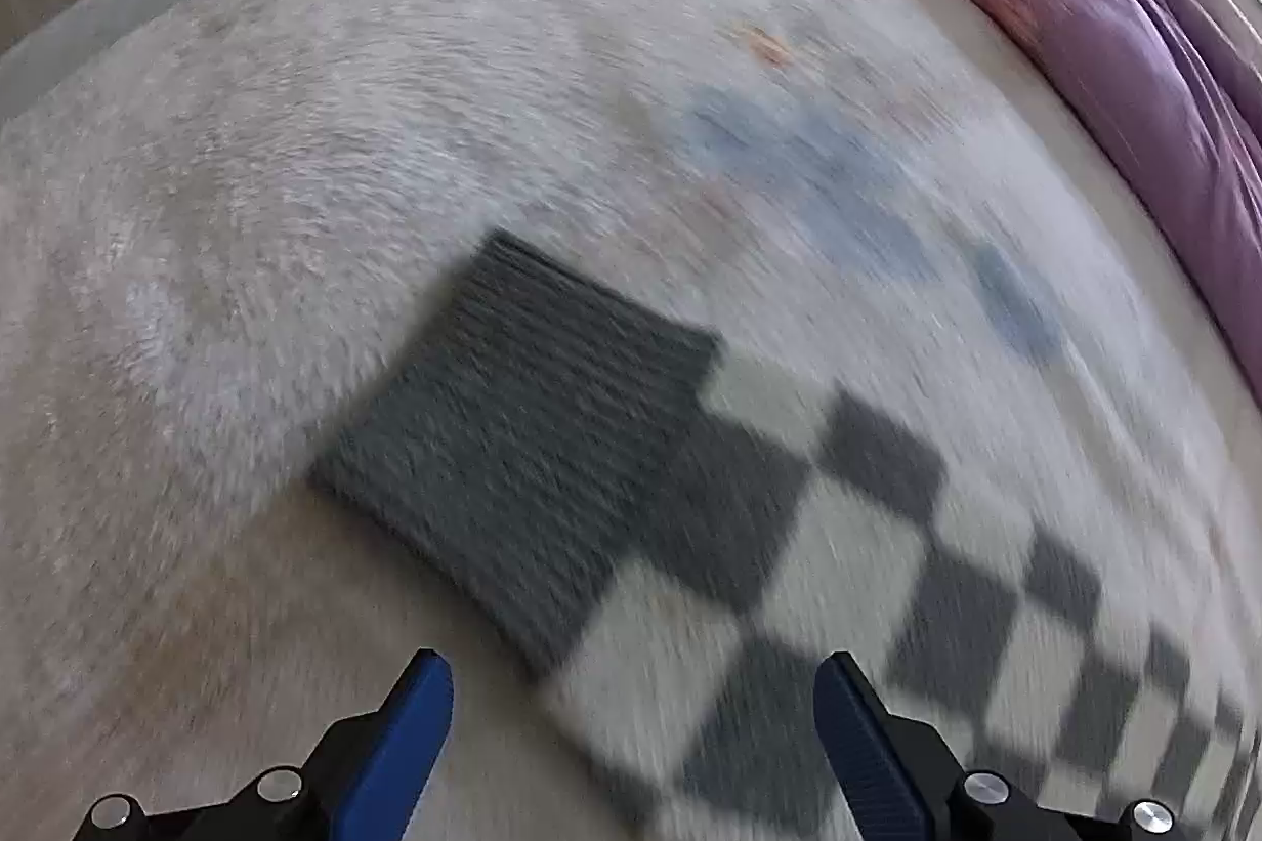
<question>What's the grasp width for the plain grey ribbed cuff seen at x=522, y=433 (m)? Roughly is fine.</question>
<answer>Approx. 0.07 metres.</answer>
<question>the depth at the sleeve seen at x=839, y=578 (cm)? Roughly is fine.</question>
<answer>Approx. 16 centimetres.</answer>
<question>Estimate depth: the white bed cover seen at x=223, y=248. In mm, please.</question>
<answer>Approx. 132 millimetres.</answer>
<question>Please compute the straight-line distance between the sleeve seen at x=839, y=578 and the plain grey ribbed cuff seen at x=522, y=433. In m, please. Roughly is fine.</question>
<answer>Approx. 0.09 metres.</answer>
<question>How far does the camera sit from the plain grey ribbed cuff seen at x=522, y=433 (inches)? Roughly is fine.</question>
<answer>Approx. 6 inches.</answer>
